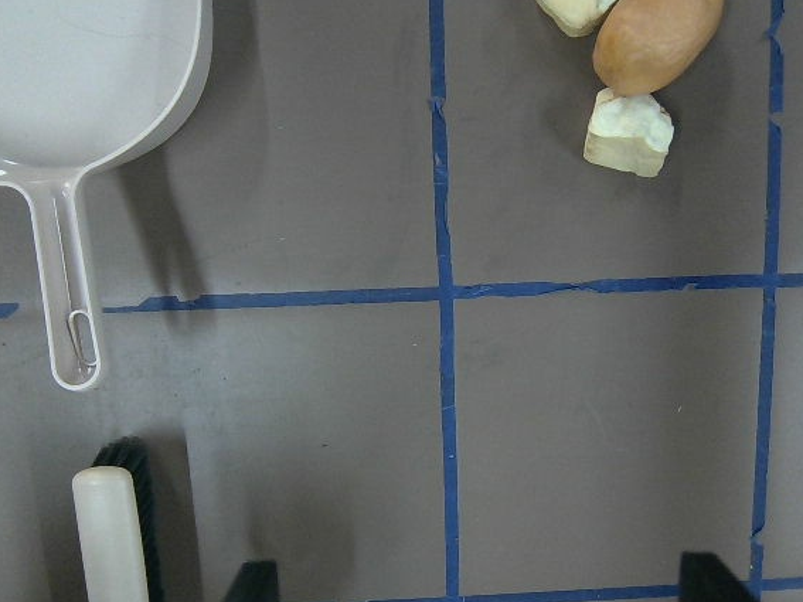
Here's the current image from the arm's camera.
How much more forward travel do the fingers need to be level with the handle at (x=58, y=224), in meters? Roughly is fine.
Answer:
0.25
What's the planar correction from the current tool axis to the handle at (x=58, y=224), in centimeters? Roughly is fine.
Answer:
23 left, then 10 up
